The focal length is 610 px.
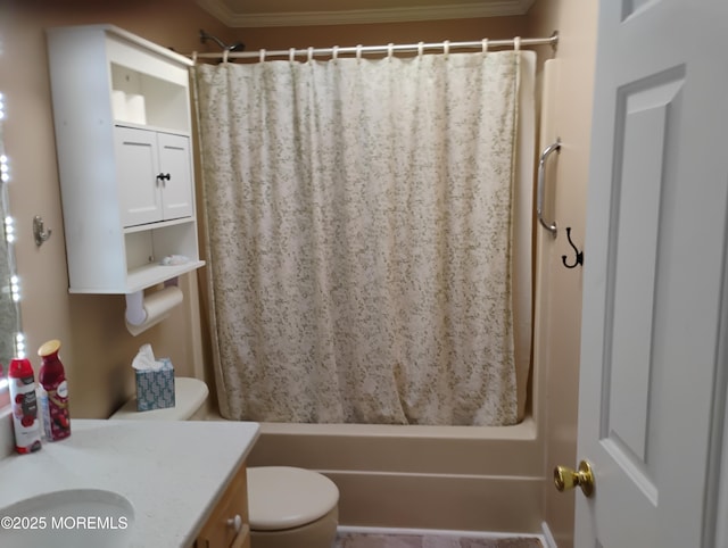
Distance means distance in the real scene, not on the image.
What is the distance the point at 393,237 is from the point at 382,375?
0.61 m

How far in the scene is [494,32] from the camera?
285 cm

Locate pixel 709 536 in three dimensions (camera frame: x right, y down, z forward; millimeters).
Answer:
(393, 298, 689)

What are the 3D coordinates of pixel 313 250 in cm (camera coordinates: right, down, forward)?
(-21, -10, 257)

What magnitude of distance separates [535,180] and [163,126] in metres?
1.51

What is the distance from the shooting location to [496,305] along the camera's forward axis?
2.54 meters

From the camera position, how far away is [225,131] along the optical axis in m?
2.52

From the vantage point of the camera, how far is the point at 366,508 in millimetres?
2609

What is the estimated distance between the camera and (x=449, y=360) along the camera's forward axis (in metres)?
2.63

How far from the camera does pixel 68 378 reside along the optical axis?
174 cm

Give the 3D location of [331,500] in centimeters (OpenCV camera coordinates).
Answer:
(-11, 78, 207)

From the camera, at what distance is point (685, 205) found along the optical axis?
0.73m

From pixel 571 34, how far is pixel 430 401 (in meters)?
1.56

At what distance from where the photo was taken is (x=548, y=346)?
8.07 feet

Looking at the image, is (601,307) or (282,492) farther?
(282,492)

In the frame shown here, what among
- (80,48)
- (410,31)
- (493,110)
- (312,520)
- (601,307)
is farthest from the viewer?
(410,31)

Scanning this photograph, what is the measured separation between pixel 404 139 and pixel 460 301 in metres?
0.72

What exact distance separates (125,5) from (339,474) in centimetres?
197

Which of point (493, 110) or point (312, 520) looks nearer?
point (312, 520)

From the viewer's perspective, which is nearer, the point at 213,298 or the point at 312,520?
the point at 312,520

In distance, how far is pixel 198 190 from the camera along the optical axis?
261cm

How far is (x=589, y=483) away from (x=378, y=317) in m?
1.56

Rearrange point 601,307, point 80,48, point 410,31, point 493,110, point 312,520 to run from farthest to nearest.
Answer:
point 410,31 > point 493,110 > point 312,520 > point 80,48 > point 601,307
